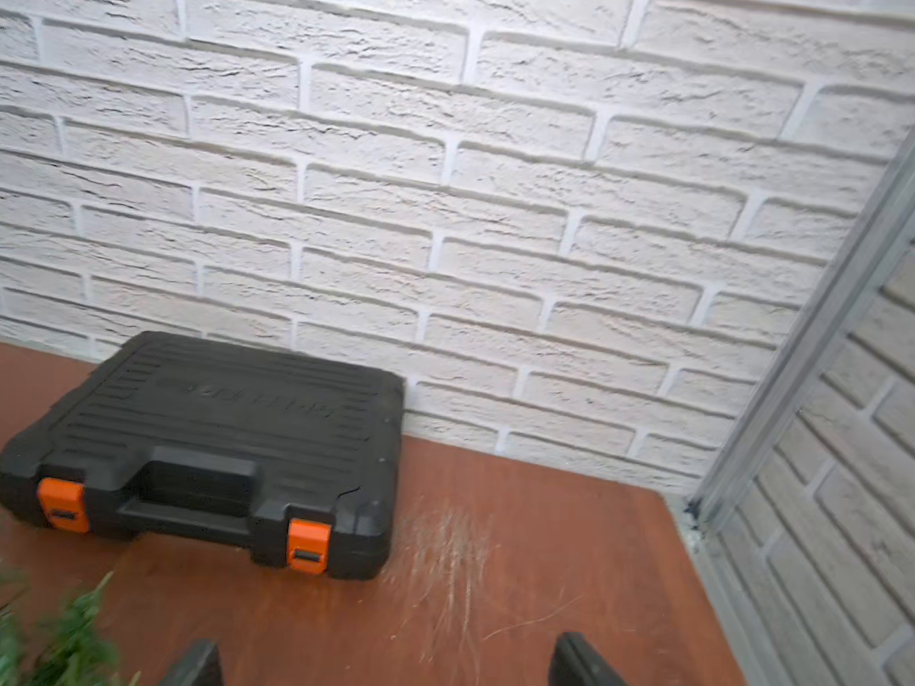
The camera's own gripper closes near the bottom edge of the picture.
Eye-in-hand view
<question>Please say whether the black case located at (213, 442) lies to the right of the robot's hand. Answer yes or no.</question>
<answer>no</answer>
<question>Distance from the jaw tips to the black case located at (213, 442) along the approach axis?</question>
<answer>Around 33.4cm forward.</answer>
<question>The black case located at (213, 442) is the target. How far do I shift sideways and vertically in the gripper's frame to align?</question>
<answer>Go 17.6cm left and 15.9cm down.</answer>
